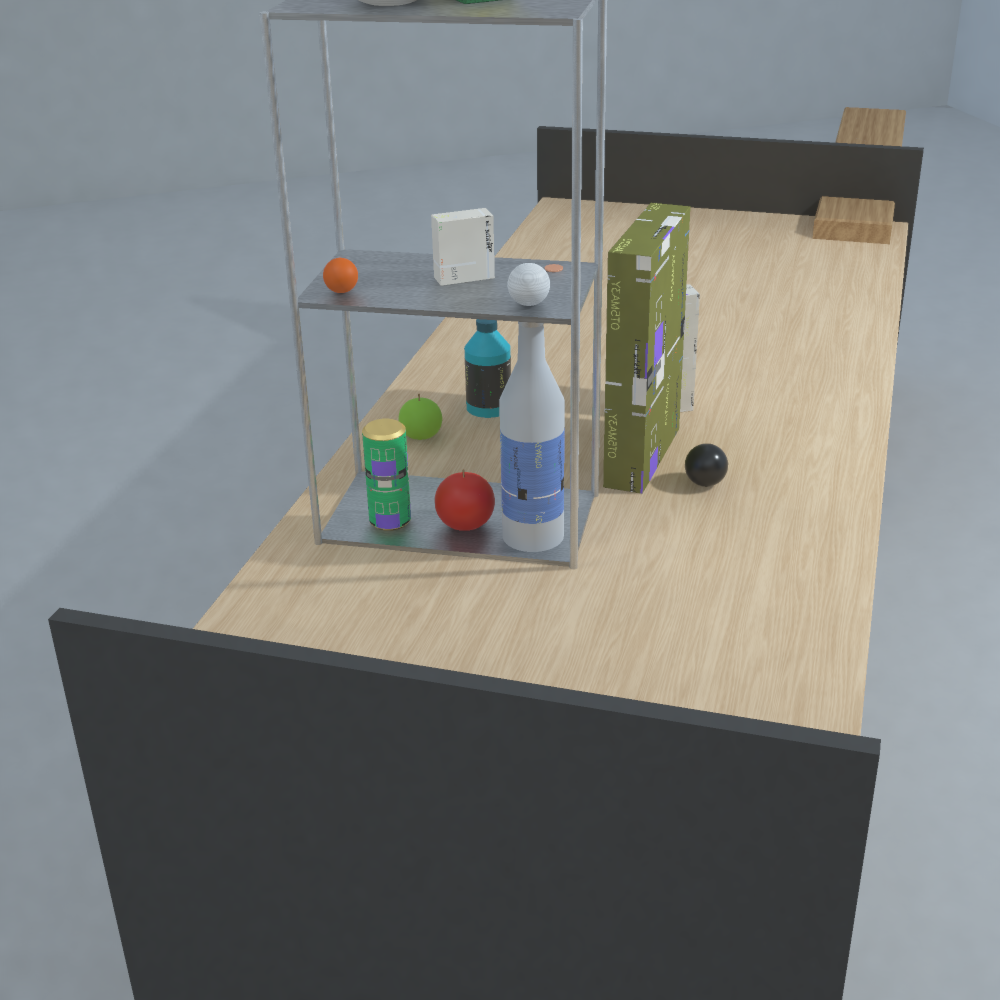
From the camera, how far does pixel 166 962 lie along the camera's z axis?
4.943 feet

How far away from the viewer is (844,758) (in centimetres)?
111.7

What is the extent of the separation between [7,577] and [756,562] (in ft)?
5.714

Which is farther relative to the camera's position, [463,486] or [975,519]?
[975,519]

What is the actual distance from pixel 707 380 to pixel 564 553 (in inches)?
21.48

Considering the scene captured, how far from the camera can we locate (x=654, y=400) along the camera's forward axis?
1777 mm

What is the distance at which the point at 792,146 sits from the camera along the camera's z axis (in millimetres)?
2679

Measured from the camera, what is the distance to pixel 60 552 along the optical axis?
287.8cm

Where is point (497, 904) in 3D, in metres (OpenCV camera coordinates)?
(-0.002, 0.386, 1.315)

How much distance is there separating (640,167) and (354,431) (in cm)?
122.1

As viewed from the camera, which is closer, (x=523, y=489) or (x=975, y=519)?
(x=523, y=489)

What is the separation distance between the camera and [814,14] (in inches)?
213.32

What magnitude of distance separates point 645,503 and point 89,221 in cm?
347.9

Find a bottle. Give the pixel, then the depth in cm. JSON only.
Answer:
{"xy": [486, 369], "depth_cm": 196.1}

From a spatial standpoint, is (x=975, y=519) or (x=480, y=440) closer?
(x=480, y=440)

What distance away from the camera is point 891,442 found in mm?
3221

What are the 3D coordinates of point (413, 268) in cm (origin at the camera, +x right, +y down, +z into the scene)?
(-10.3, -27.5, 163.5)

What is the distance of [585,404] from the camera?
2031mm
